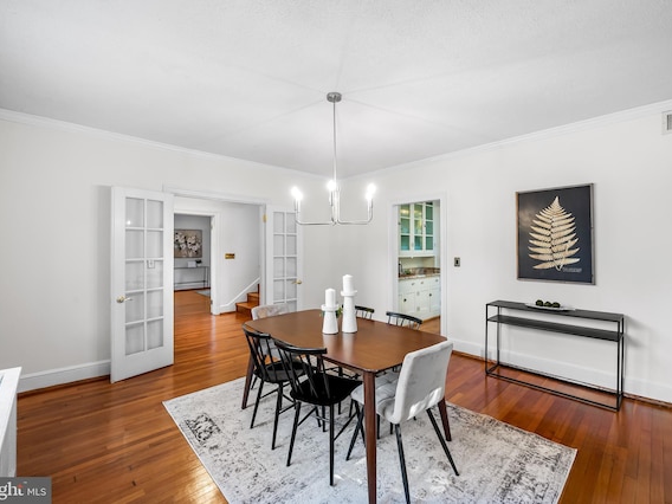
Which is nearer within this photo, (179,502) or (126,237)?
(179,502)

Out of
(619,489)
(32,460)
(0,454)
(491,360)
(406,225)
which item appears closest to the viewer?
(0,454)

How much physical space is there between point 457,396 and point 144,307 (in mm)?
3431

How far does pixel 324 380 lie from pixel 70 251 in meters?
3.08

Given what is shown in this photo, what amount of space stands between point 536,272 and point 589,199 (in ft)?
2.88

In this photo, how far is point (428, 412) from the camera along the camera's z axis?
207 cm

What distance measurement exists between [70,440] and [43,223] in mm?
2073

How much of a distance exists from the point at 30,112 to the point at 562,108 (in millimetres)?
4876

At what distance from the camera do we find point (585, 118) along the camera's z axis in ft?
9.85

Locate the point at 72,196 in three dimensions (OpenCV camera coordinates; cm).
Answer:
(-268, -56, 337)

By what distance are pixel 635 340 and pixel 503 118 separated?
239 cm

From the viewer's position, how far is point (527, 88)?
246 cm

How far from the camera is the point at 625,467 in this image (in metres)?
1.95

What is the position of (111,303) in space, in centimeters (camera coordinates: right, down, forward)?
(-233, 54, 342)

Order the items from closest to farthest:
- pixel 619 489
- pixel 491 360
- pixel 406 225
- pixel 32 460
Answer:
pixel 619 489 → pixel 32 460 → pixel 491 360 → pixel 406 225

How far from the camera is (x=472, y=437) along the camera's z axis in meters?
2.30

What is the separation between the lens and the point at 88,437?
2.43 meters

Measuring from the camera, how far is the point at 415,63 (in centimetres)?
214

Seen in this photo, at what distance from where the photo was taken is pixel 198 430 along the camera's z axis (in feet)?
8.18

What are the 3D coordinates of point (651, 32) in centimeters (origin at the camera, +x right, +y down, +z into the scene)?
(185, -129, 180)

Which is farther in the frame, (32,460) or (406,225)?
(406,225)

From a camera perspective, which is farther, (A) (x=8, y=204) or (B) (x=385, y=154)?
(B) (x=385, y=154)

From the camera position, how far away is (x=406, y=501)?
1.71m
